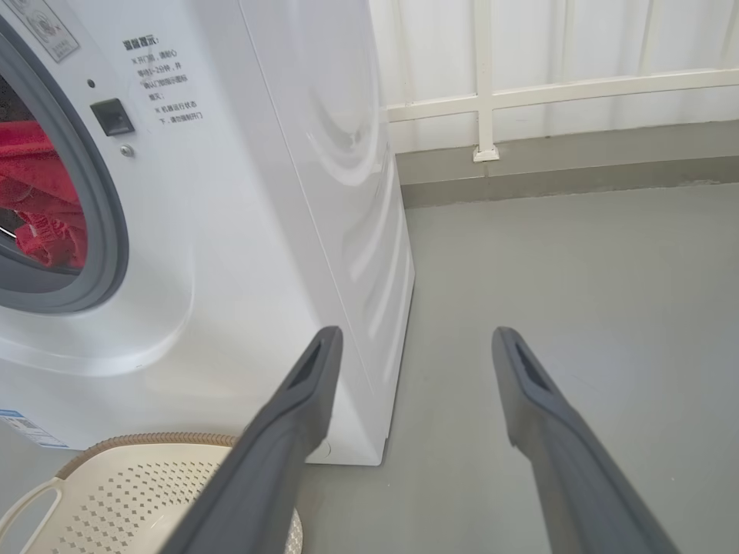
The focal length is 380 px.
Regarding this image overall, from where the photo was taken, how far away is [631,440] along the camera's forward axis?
41.4 cm

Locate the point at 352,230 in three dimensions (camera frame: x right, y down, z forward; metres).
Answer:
(-0.016, -0.048, 0.386)

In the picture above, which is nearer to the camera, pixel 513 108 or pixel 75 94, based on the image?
pixel 75 94

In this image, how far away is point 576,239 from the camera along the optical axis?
2.381 feet

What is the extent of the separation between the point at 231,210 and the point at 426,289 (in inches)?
19.83

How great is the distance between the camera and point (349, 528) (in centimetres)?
42.4

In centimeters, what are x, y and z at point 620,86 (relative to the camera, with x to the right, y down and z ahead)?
(56.8, -43.3, 78.7)

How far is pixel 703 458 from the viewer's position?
378 millimetres

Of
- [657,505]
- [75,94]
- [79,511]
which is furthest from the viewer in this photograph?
[79,511]

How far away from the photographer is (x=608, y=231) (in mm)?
719

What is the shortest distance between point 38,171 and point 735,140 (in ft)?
3.988

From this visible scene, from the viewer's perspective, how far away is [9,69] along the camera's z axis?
0.238 meters

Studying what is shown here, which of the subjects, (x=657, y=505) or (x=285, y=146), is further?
(x=657, y=505)

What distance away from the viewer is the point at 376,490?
17.68 inches

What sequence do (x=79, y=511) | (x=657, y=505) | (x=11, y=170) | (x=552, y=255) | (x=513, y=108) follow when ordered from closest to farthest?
(x=11, y=170), (x=657, y=505), (x=79, y=511), (x=552, y=255), (x=513, y=108)

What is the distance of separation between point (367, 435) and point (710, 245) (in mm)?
698

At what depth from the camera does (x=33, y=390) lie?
0.479 m

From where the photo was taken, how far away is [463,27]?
779 mm

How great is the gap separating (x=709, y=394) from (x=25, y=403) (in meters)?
0.875

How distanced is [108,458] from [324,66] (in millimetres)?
484

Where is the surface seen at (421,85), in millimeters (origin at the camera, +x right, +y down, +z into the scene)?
(123, -450, 866)

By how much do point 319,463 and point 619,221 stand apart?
0.729 metres

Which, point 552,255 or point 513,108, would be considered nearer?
point 552,255
